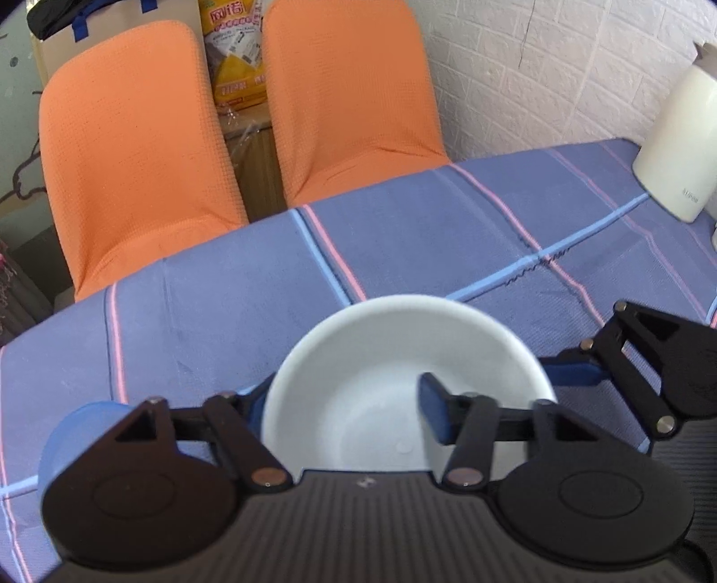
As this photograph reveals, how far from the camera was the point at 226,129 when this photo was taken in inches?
27.21

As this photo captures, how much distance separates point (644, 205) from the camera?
0.969ft

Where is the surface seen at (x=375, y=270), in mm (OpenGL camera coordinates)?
(3, 17, -206)

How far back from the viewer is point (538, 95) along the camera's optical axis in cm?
53.4

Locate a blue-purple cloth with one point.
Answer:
[448, 233]

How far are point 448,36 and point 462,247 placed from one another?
2.567 ft

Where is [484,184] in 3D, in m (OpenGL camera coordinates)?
(0.099, 0.099, -0.268)

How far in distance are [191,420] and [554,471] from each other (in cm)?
9.2

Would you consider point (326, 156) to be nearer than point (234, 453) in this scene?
No

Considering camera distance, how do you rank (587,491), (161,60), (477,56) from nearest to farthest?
(587,491), (161,60), (477,56)

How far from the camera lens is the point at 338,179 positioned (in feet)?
2.089

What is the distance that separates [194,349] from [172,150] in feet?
1.492

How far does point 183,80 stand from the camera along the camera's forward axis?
385 millimetres

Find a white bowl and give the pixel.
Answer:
(381, 358)

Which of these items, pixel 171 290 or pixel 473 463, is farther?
pixel 171 290

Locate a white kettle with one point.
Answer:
[676, 148]

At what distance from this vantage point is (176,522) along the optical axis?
0.136 feet

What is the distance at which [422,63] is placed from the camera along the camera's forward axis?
590mm

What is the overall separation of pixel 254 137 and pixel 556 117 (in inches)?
27.51

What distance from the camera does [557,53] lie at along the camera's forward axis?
0.437 m
